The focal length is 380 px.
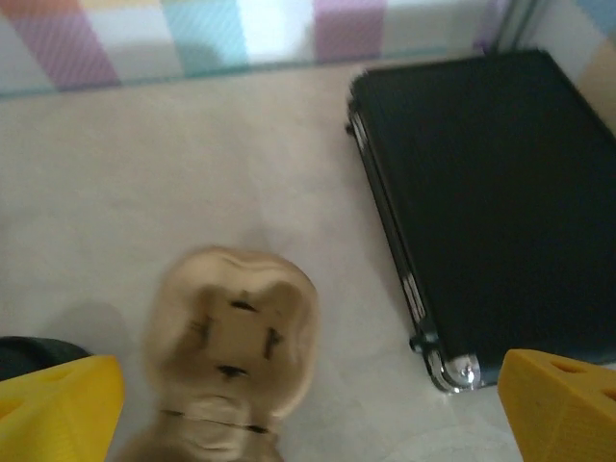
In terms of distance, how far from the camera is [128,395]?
0.290m

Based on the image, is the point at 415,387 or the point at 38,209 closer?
the point at 415,387

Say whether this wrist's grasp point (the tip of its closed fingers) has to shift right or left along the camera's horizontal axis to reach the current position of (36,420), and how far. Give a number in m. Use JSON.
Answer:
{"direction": "left", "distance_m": 0.049}

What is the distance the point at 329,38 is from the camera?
19.01 inches

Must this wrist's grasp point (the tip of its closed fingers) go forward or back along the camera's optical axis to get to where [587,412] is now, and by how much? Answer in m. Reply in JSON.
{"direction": "back", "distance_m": 0.027}

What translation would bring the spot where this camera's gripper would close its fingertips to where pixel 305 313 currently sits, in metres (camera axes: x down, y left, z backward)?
(0.018, 0.000, -0.154)

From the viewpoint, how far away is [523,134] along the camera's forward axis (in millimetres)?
321

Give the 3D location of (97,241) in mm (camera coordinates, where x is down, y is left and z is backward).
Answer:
(8, 199, -363)

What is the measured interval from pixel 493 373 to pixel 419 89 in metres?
0.254

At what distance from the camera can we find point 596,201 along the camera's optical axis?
0.283 metres

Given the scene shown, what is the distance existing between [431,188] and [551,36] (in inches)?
12.03

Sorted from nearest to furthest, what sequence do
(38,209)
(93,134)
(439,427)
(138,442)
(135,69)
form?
(138,442)
(439,427)
(38,209)
(93,134)
(135,69)

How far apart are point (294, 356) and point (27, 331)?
0.802 feet

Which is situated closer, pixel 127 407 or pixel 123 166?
pixel 127 407

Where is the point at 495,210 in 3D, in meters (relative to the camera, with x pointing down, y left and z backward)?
(-0.017, -0.144, -0.283)

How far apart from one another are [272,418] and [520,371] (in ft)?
0.556

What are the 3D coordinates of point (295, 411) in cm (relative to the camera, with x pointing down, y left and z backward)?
(13.3, 0.6, -27.9)

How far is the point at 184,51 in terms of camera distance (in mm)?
479

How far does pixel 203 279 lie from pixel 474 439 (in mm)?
220

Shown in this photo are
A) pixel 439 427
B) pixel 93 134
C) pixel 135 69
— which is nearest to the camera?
pixel 439 427

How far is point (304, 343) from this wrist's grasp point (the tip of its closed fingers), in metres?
0.150

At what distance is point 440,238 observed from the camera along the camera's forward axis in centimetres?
27.3

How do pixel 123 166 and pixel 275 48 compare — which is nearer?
pixel 123 166

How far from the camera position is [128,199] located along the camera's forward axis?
386mm

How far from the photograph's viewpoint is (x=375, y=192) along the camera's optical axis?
1.109ft

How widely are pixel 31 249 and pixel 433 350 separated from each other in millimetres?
372

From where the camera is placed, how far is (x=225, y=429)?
0.212 meters
